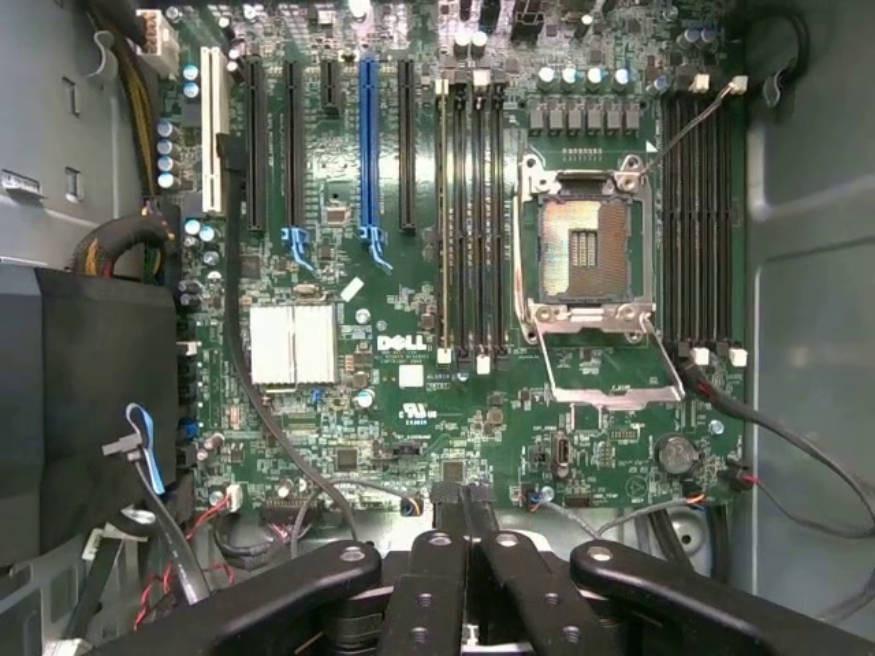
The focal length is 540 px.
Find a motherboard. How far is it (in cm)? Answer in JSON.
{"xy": [494, 228], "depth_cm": 29.0}
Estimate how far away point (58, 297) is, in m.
0.19
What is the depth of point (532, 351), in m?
0.29
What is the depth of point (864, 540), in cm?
22.0
